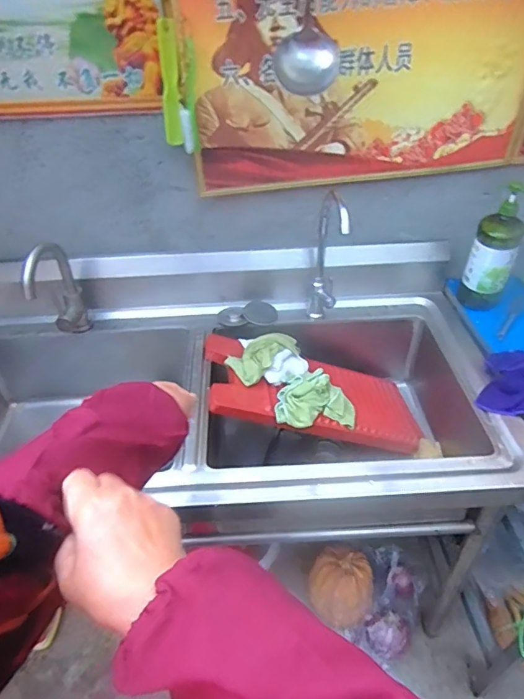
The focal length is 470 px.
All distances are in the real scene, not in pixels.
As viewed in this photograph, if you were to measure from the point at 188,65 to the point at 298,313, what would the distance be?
1.775 ft

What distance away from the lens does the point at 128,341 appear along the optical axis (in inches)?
44.51

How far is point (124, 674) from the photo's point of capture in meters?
0.262

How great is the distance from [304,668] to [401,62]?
983 mm

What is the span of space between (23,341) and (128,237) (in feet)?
1.130

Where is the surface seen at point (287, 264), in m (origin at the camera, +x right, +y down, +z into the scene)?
(0.061, -0.202, 1.117)

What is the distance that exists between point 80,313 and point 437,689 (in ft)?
4.093

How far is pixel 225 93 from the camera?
0.888m

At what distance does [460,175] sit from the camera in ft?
3.484

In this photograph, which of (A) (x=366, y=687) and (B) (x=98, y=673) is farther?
(B) (x=98, y=673)

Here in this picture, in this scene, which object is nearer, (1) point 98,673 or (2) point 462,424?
(2) point 462,424

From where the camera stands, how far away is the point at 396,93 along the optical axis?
36.28 inches

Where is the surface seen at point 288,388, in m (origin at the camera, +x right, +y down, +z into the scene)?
(0.055, 0.080, 0.953)

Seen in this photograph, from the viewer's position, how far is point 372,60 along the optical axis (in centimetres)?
87.5

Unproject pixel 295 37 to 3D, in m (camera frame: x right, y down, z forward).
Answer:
(0.053, -0.496, 0.749)

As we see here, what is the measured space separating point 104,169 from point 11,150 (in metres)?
0.179

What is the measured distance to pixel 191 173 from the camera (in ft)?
3.360

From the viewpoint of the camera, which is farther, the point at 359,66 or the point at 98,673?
the point at 98,673

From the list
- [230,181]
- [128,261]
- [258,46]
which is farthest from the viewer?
[128,261]

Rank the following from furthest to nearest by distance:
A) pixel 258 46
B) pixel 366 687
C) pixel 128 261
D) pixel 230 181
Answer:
pixel 128 261
pixel 230 181
pixel 258 46
pixel 366 687

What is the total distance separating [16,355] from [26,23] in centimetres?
67.5

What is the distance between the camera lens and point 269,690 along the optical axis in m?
0.232

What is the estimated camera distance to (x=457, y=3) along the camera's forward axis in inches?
32.92
